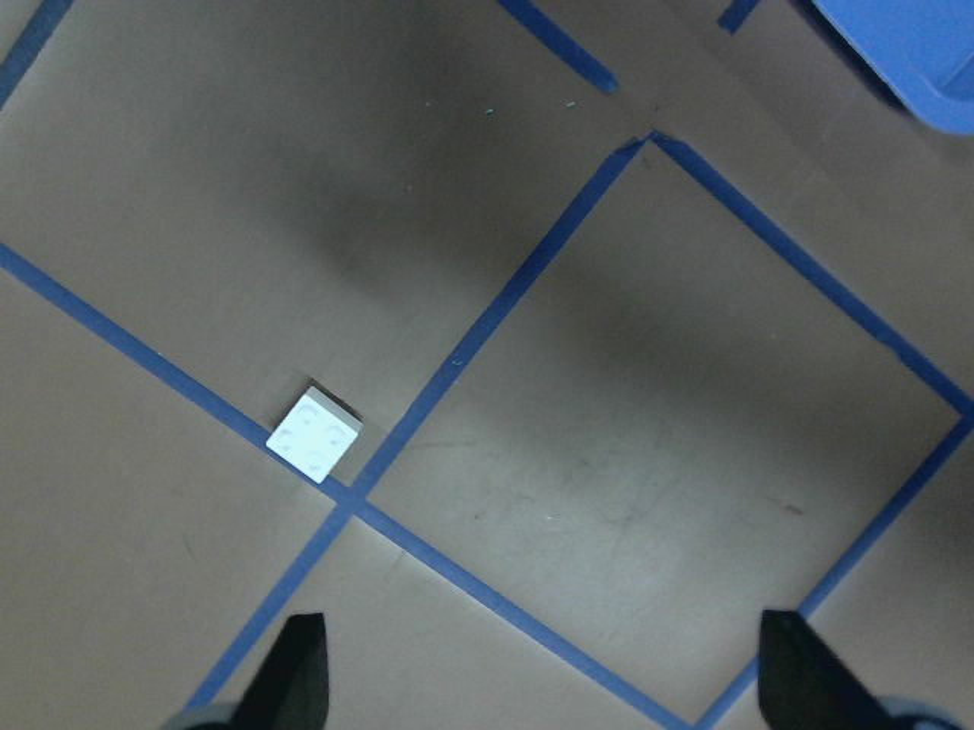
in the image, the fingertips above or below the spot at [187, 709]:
above
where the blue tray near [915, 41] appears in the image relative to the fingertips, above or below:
above
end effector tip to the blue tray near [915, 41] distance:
33 centimetres
